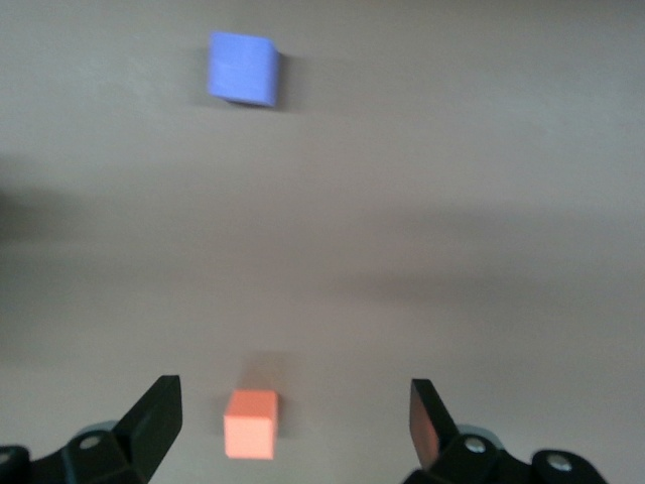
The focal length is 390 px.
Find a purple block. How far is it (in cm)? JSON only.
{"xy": [242, 69], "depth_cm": 39.4}
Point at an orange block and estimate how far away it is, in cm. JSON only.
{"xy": [250, 424], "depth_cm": 51.0}
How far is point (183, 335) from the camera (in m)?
0.535
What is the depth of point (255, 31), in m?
0.436
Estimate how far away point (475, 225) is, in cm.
49.7
